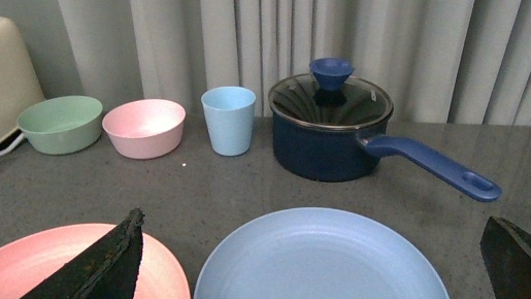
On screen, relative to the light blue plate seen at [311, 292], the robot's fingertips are higher.
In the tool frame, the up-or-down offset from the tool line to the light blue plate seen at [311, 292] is 25 centimetres down.
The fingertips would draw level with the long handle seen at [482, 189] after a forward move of 22 centimetres.
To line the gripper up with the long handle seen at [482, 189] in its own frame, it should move 18 centimetres to the right and 16 centimetres down.
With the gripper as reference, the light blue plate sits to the right.
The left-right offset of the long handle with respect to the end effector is 18 centimetres to the right.
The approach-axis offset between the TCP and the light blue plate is 19 centimetres.
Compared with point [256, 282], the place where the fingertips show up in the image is higher.
